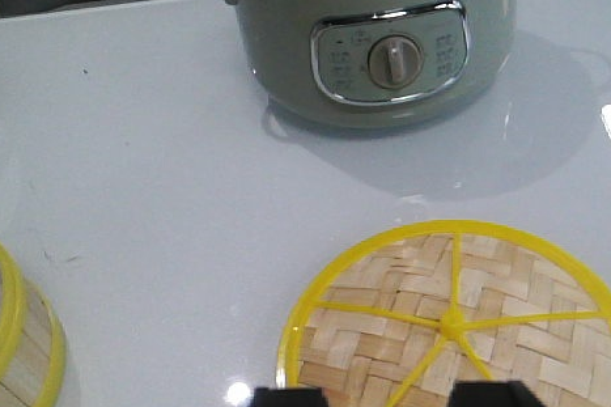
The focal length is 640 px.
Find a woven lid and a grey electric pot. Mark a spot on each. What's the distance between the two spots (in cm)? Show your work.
Woven lid: at (429, 305), depth ≈ 40.0 cm
Grey electric pot: at (360, 42), depth ≈ 47.1 cm
Gap in the image plane ≈ 19.2 cm
Depth gap = 47.1 - 40.0 = 7.1 cm
Total distance = sqrt(gap in the image plane^2 + depth gap^2) = sqrt(19.2^2 + 7.1^2) = 20.5 cm
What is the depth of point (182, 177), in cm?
54.9
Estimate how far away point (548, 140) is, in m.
0.539
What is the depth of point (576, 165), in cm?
51.8
